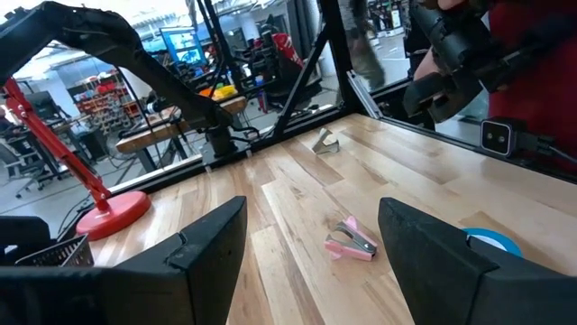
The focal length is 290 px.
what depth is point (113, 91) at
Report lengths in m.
Point (113, 91) sits about 3.815 m away.
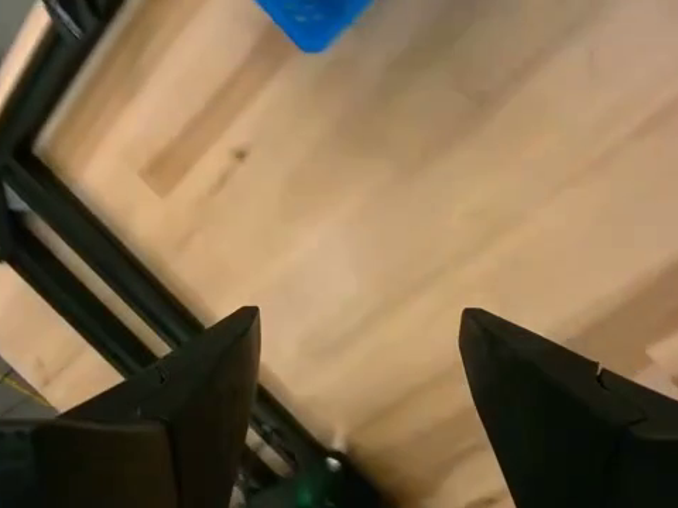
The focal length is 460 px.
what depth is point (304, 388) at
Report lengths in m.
Point (304, 388) sits about 0.337 m away.
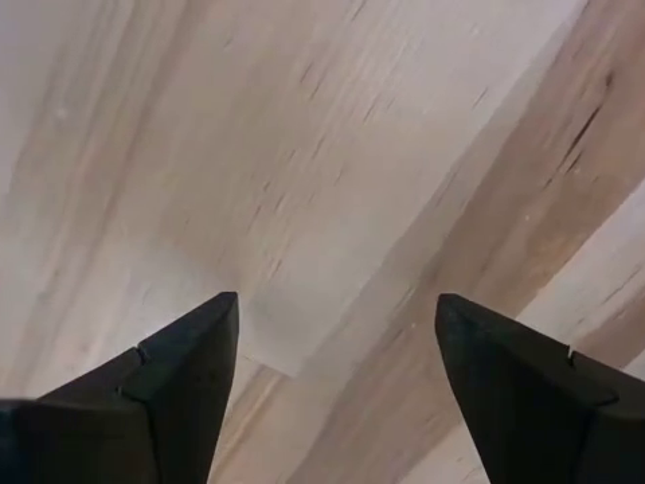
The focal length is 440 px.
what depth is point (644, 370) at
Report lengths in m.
Point (644, 370) sits about 0.141 m away.
